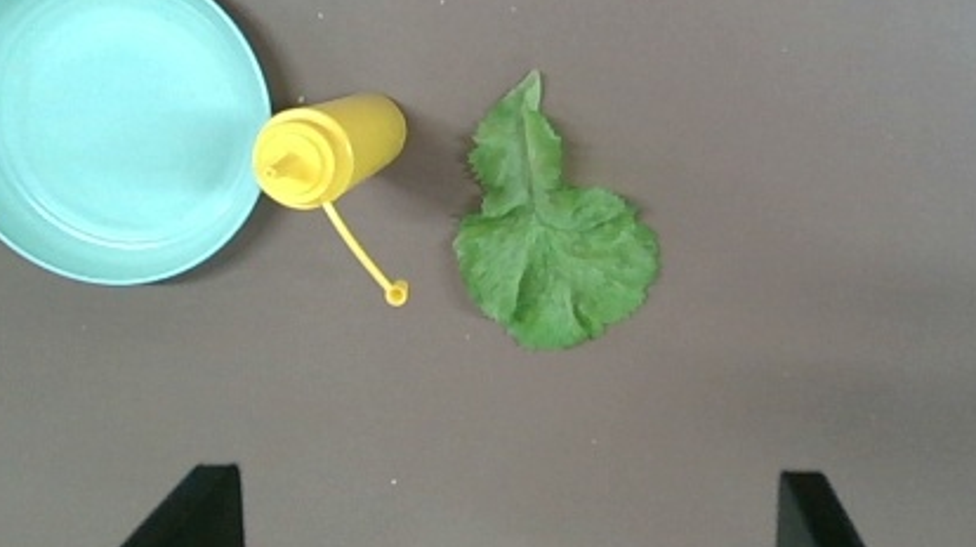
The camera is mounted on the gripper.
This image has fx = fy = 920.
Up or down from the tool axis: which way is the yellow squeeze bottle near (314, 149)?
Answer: up
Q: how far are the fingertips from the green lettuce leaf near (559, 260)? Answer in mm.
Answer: 399 millimeters
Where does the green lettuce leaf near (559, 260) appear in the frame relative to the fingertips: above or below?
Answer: above
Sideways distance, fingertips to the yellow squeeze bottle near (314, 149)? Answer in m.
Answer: 0.106 meters left
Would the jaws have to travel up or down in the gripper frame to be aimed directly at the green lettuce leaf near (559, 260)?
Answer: down
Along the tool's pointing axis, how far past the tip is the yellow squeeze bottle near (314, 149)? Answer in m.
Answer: 0.256 meters
